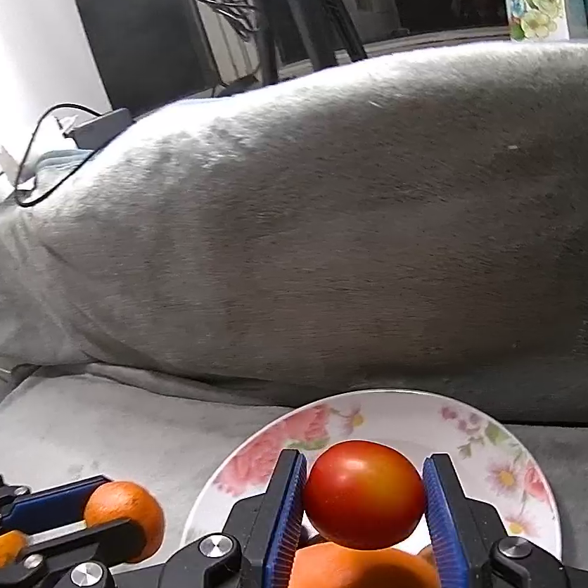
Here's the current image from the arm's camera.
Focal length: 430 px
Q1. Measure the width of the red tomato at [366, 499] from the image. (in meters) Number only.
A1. 0.032

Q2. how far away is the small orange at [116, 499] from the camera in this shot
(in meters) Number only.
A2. 0.150

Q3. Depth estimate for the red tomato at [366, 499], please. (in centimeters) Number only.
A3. 10.5

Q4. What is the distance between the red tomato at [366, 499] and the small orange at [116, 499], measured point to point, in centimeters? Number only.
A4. 11.3

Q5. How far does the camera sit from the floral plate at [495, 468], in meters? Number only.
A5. 0.193

